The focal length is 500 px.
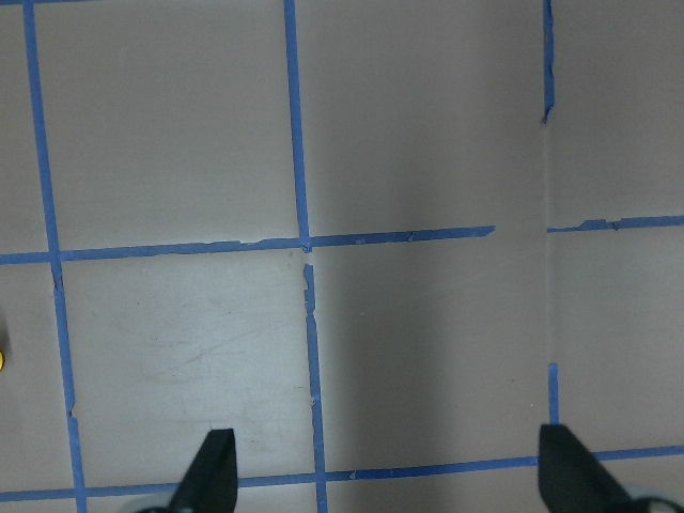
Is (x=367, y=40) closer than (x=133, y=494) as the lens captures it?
Yes

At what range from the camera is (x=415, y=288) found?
49.0 centimetres

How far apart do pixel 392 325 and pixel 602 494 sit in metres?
0.38

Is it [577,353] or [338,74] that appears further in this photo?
[577,353]

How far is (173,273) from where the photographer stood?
0.48 m

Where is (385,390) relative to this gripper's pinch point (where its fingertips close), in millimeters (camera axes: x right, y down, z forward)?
(28, 75, 338)

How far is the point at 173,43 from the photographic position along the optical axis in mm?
462

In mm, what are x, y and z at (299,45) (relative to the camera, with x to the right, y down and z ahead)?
(-42, -200, 466)

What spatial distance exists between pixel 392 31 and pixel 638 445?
485 mm

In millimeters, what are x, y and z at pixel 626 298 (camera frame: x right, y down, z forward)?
(283, 40, 497)

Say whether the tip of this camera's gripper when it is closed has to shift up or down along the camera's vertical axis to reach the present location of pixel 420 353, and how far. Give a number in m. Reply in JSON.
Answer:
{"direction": "down", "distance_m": 0.037}

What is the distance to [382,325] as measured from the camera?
0.49m

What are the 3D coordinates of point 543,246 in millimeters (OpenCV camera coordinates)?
(196, -12, 490)

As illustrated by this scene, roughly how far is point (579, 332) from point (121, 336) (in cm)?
45.6

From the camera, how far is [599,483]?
11.2 centimetres

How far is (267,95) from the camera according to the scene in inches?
18.46

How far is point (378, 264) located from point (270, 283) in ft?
0.35

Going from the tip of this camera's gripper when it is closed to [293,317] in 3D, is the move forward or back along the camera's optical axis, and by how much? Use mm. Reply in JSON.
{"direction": "forward", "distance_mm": 329}

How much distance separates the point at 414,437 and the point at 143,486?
0.28m

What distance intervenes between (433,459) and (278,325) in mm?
209

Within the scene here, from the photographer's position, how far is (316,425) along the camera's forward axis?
1.637 ft

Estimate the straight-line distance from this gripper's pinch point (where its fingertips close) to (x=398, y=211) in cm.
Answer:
34.1

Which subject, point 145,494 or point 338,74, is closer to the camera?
point 338,74

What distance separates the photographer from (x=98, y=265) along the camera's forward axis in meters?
0.48

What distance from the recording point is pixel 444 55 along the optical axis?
47.0cm
